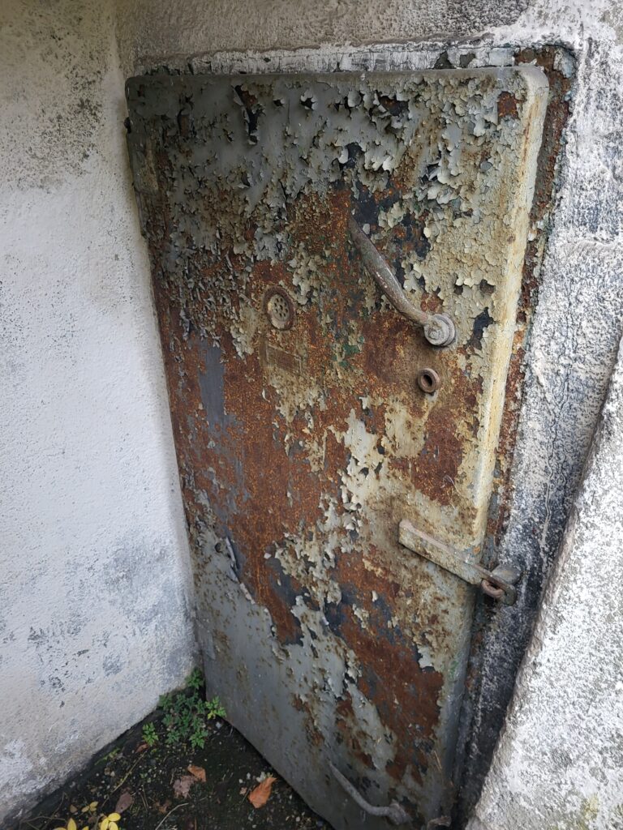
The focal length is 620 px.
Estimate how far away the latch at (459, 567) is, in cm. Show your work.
Edge pixels: (398, 530), (516, 590)
Actual span: about 20.8 cm
Span in pixels = sqrt((516 - 398)^2 + (590 - 530)^2) = 132 px
Distance from the camera = focal length * actual span / span in pixels = 620 * 20.8 / 132 = 97.7 cm
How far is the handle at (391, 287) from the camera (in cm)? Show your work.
Edge pixels: (349, 231), (454, 339)
Actual span: about 20.3 cm
Span in pixels = sqrt((454 - 349)^2 + (339 - 231)^2) = 151 px
Distance from the camera = focal length * actual span / span in pixels = 620 * 20.3 / 151 = 83.4 cm
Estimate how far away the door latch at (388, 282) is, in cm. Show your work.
Edge pixels: (349, 231), (454, 340)
Actual span: about 20.3 cm
Span in pixels = sqrt((454 - 349)^2 + (340 - 231)^2) = 151 px
Distance from the camera = focal length * actual span / span in pixels = 620 * 20.3 / 151 = 83.4 cm
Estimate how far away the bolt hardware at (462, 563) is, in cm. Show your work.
Edge pixels: (398, 536), (516, 590)
Actual span: about 20.4 cm
Span in pixels = sqrt((516 - 398)^2 + (590 - 536)^2) = 130 px
Distance from the camera = focal length * actual span / span in pixels = 620 * 20.4 / 130 = 97.3 cm
